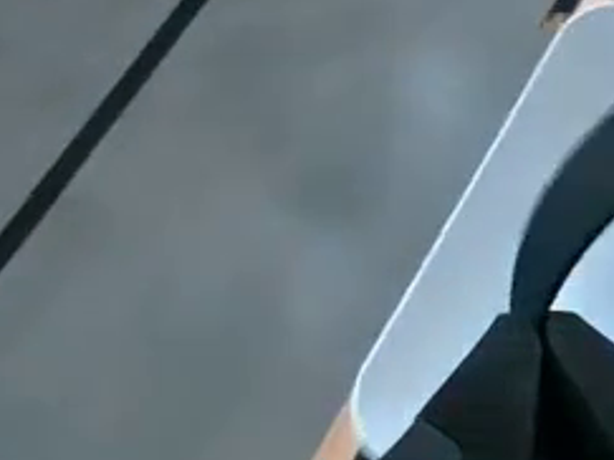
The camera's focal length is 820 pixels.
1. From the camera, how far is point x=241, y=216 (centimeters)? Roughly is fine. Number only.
159
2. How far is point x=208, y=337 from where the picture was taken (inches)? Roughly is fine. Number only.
59
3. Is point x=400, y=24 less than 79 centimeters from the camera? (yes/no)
No.
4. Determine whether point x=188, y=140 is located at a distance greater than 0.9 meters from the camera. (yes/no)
Yes.
